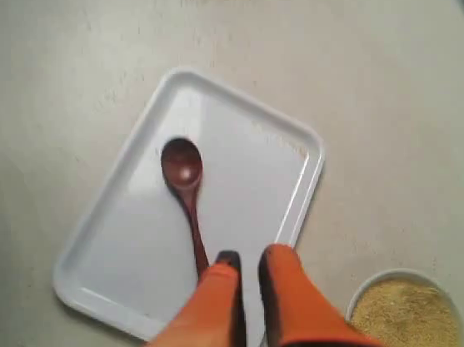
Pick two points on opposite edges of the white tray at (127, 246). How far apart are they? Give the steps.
Real size ≈ 25.6 cm
Edges: (143, 340), (252, 100)
Size in the image = √((252 − 143)² + (340 − 100)²) = 264 px
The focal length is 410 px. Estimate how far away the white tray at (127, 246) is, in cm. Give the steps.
Distance = focal length × real size / size in the image = 410 × 25.6 / 264 = 39.8 cm
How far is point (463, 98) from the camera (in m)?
0.529
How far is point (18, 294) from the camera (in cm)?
34.7
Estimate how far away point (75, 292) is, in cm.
35.3
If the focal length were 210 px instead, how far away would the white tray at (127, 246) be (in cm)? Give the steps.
Distance = focal length × real size / size in the image = 210 × 25.6 / 264 = 20.4 cm
